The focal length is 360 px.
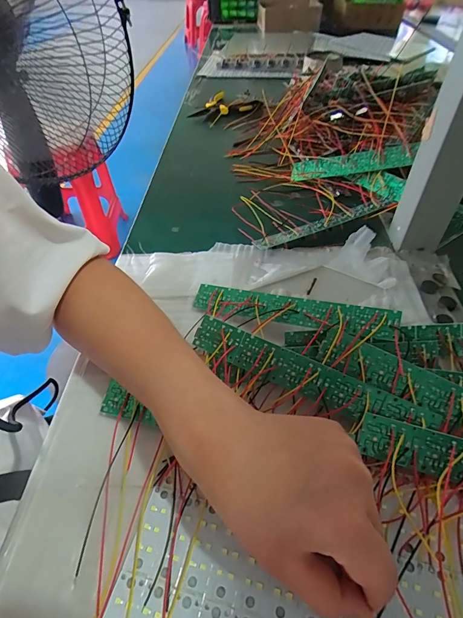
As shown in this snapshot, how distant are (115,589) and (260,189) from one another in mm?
444

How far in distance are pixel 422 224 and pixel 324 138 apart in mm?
243

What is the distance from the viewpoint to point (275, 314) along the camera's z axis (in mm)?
302

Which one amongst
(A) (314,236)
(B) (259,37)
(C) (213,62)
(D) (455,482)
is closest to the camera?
(D) (455,482)

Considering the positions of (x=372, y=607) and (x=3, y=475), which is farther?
(x=3, y=475)

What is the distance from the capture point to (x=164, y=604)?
0.19m

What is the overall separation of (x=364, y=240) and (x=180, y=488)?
284 millimetres

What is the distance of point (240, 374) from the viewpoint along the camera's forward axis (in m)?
0.27

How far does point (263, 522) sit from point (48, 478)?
15.6cm

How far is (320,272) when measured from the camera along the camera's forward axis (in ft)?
1.21

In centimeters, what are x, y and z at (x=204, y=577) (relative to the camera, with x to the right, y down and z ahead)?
(-1.5, 14.7, 19.9)

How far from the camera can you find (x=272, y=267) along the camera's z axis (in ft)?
1.22

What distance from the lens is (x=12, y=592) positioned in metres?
0.20

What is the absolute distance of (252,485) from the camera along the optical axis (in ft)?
0.54

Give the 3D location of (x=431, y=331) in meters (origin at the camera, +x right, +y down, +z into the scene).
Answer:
(0.160, 0.018, 0.291)

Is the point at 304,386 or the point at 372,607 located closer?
the point at 372,607

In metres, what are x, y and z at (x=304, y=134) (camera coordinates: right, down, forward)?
(0.113, -0.269, 0.559)

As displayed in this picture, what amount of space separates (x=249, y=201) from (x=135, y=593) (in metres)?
0.41

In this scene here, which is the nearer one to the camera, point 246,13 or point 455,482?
point 455,482

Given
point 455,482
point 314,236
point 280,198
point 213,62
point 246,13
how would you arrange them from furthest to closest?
point 246,13 → point 213,62 → point 280,198 → point 314,236 → point 455,482

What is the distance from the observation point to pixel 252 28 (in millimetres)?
1349

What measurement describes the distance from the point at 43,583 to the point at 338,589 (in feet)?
0.52

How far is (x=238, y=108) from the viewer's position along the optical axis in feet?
2.31
